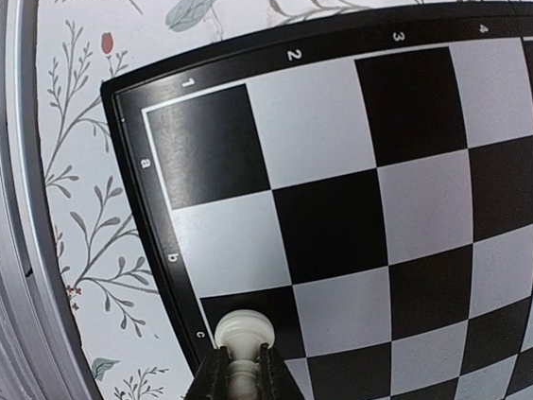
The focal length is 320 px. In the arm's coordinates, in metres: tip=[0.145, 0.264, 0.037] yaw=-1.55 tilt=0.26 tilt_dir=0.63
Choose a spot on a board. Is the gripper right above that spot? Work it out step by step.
Board: pixel (329, 173)
Spot straight below the gripper: (247, 336)
Error right in the image: about 0.024 m
Error up in the image: about 0.058 m
Image right, in the arm's axes = (cos(yaw), sin(yaw)) = (cos(-1.55), sin(-1.55)) = (0.021, -1.000)
Image up, in the arm's axes = (-sin(yaw), cos(yaw)) = (1.000, 0.021)
Move = error right * image right + error up * image up = 0.024 * (0.021, -1.000) + 0.058 * (1.000, 0.021) = (0.059, -0.023) m
New position = tip + move = (0.145, 0.264) + (0.059, -0.023) = (0.204, 0.241) m
Length of the move = sqrt(0.059^2 + (-0.023)^2) = 0.063 m
Lined up (within 0.02 m)? 0.063 >= 0.02, so no
